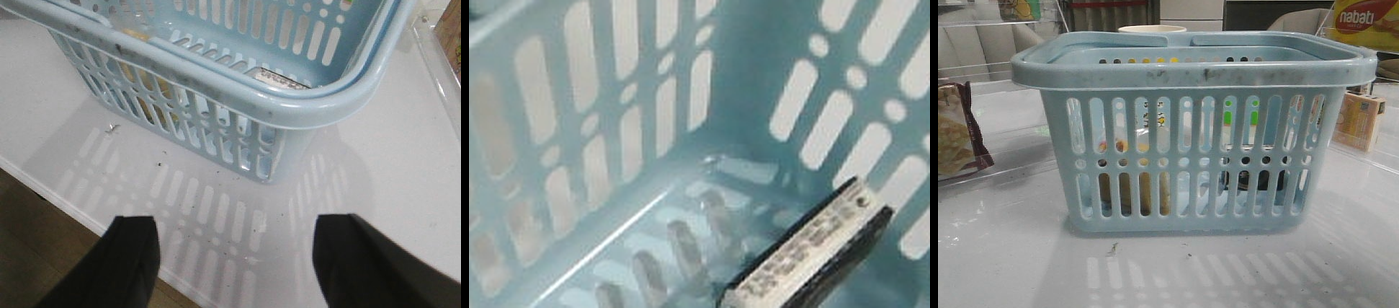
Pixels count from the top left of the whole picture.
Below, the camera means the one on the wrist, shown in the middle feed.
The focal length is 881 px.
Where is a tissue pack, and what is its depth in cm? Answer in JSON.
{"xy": [806, 267], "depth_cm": 33.8}
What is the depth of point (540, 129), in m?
0.301
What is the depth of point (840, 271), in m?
0.351
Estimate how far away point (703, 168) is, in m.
0.414
